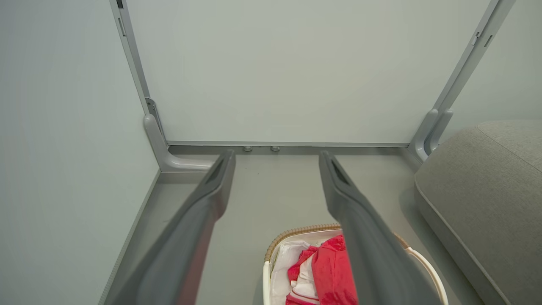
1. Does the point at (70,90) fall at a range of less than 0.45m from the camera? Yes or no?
yes
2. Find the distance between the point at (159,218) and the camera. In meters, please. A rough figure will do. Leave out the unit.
0.57
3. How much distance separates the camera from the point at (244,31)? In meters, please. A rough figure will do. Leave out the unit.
0.53
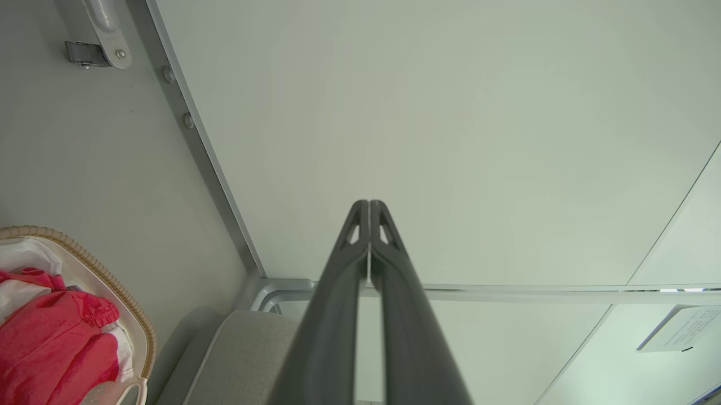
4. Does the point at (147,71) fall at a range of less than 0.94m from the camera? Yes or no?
yes
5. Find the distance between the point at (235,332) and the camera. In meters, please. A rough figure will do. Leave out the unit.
0.61
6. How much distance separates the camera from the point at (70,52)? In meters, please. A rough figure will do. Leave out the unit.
0.37
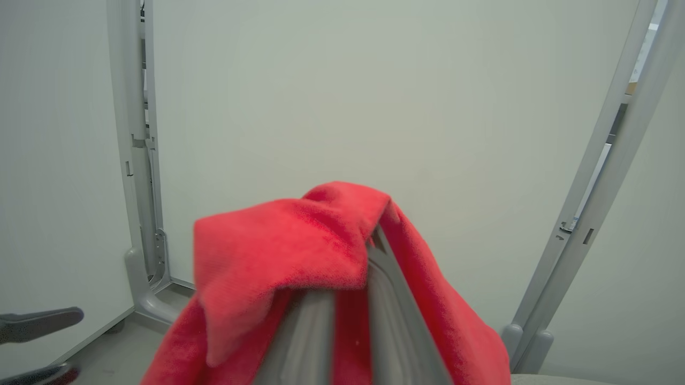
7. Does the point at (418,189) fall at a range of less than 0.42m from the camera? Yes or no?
no
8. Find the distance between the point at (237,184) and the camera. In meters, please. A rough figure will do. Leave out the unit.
0.66
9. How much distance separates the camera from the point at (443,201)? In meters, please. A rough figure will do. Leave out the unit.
0.56
